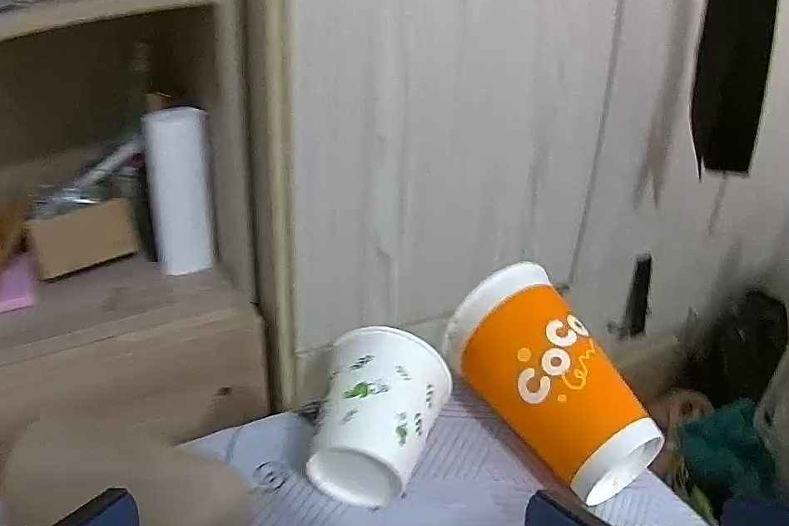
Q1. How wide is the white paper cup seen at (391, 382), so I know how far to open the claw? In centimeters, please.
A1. approx. 5.8 centimeters

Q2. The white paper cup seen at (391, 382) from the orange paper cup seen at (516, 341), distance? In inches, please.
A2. approx. 3.2 inches

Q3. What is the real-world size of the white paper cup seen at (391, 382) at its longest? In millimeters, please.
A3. approx. 99 millimeters

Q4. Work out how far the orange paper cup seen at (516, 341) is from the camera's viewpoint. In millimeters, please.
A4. approx. 346 millimeters

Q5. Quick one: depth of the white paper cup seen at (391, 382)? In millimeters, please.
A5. approx. 325 millimeters

